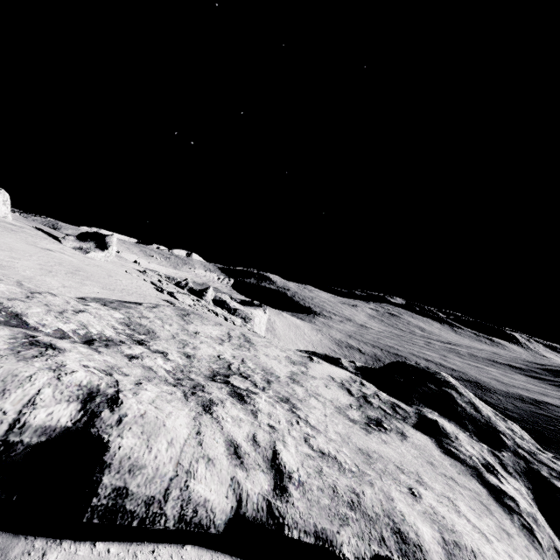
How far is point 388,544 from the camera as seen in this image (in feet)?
14.5

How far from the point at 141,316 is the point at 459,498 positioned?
1025 cm

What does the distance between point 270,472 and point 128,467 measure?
2202 mm

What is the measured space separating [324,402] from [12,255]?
41.9 ft

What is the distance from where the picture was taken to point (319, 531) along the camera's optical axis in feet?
13.3

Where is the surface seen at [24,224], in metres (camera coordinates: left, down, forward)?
(18.70, -4.06, 20.45)

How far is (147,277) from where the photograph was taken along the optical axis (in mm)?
28984

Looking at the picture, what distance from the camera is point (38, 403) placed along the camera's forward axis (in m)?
3.29

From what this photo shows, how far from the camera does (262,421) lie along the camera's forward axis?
224 inches

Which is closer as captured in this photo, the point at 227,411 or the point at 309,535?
the point at 309,535

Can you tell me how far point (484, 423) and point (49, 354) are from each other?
1462cm

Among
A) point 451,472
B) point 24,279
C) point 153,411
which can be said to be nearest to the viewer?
point 153,411

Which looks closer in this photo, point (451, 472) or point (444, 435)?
point (451, 472)

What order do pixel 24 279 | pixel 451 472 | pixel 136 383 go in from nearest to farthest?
pixel 136 383 → pixel 451 472 → pixel 24 279

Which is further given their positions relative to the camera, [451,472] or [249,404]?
[451,472]

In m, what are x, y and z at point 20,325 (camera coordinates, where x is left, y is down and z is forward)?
(4.56, 0.81, 4.92)

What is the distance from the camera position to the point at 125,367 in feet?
16.9

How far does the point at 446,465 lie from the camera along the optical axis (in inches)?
315

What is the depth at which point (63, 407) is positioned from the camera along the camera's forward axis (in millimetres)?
3418

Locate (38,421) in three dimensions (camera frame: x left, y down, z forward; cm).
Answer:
(273, 160, 317)

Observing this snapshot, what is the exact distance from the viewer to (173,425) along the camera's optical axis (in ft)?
12.8

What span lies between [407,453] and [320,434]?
303 cm

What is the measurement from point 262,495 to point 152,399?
83.5 inches
